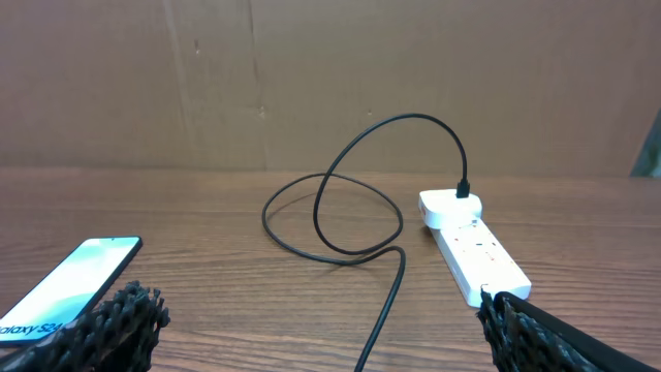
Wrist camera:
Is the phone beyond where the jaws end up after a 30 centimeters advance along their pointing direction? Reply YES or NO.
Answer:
NO
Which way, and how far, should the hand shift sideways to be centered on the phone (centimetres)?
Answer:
left by 27.1 centimeters
